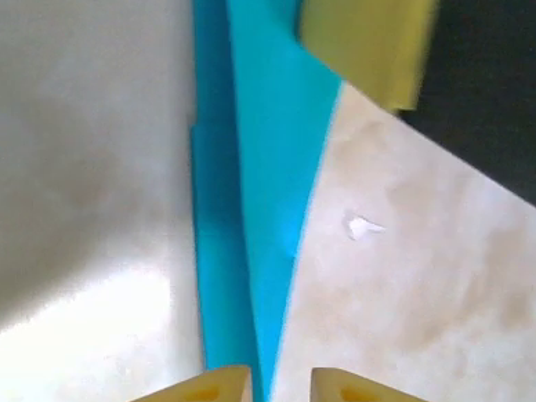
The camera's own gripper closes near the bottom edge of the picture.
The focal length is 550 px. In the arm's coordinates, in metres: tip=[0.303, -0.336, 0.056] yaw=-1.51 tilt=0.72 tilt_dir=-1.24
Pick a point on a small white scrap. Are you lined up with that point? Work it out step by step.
Small white scrap: at (358, 225)
Where the gripper would land if lowered vertically: (166, 307)
Error right in the image: about 0.061 m
Error up in the image: about 0.006 m
Image right, in the arm's axes = (cos(yaw), sin(yaw)) = (cos(-1.51), sin(-1.51)) = (0.061, -0.998)
Image up, in the arm's axes = (-sin(yaw), cos(yaw)) = (0.998, 0.061)
Move = error right * image right + error up * image up = 0.061 * (0.061, -0.998) + 0.006 * (0.998, 0.061) = (0.010, -0.061) m
Target = tip + move = (0.303, -0.336) + (0.010, -0.061) = (0.313, -0.397) m
Distance to move = sqrt(0.010^2 + (-0.061)^2) = 0.062 m
Lined up (within 0.02 m)? 0.062 >= 0.02, so no
